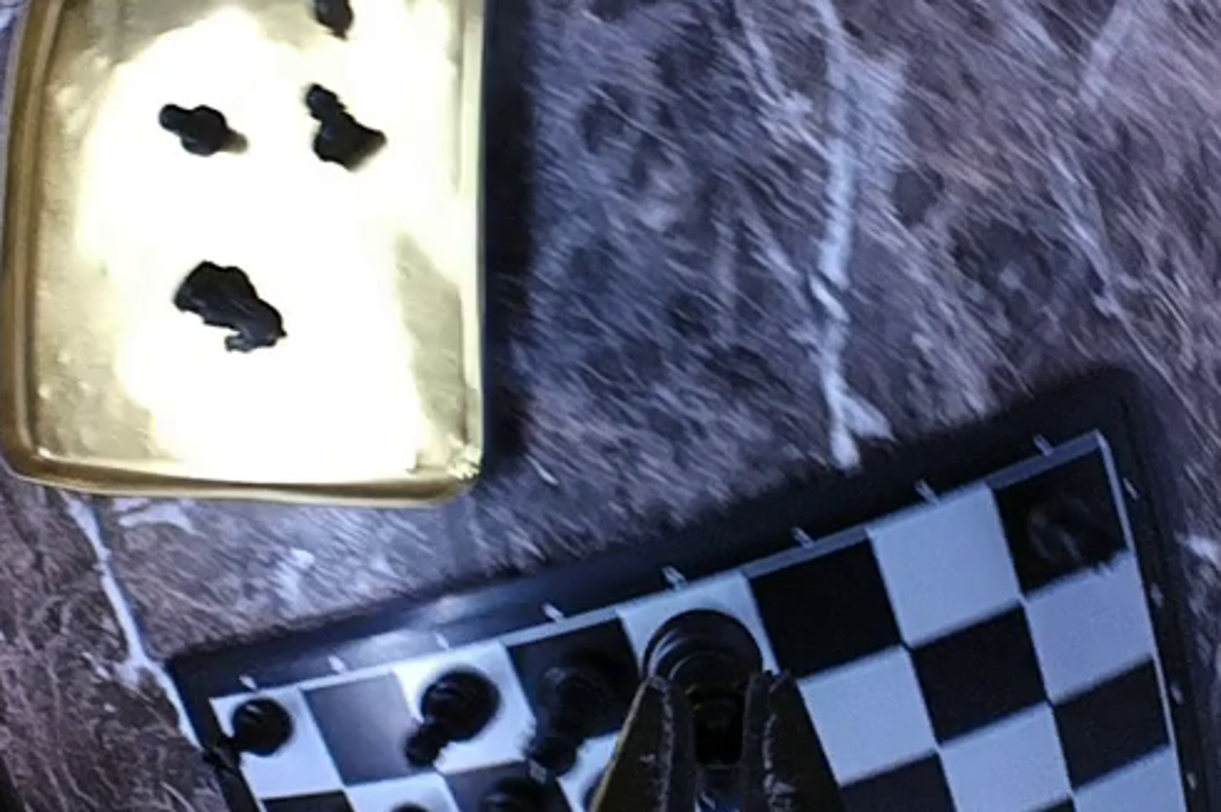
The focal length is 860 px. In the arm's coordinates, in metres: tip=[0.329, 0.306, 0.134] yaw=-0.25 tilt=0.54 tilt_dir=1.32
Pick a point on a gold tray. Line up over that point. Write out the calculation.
Gold tray: at (123, 397)
Going straight down, the gripper lands at: (718, 541)
Error right in the picture ≈ -0.181 m
Error up in the picture ≈ 0.029 m
Picture right, in the arm's axes = (cos(yaw), sin(yaw)) = (cos(-0.25), sin(-0.25)) = (0.969, -0.247)
Picture up, in the arm's axes = (-sin(yaw), cos(yaw)) = (0.247, 0.969)
Move = error right * picture right + error up * picture up = -0.181 * (0.969, -0.247) + 0.029 * (0.247, 0.969) = (-0.168, 0.073) m
Goal = tip + move = (0.329, 0.306) + (-0.168, 0.073) = (0.161, 0.379) m
Distance to move = sqrt((-0.168)^2 + 0.073^2) = 0.183 m
Lined up before the move (within 0.02 m)? 0.183 >= 0.02, so no
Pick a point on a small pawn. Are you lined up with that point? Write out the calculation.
Small pawn: at (200, 128)
Going straight down, the gripper lands at: (718, 541)
Error right in the picture ≈ -0.151 m
Error up in the picture ≈ 0.109 m
Picture right, in the arm's axes = (cos(yaw), sin(yaw)) = (cos(-0.25), sin(-0.25)) = (0.969, -0.247)
Picture up, in the arm's axes = (-sin(yaw), cos(yaw)) = (0.247, 0.969)
Move = error right * picture right + error up * picture up = -0.151 * (0.969, -0.247) + 0.109 * (0.247, 0.969) = (-0.119, 0.143) m
Goal = tip + move = (0.329, 0.306) + (-0.119, 0.143) = (0.210, 0.449) m
Distance to move = sqrt((-0.119)^2 + 0.143^2) = 0.186 m
Lined up (within 0.02 m)? 0.186 >= 0.02, so no
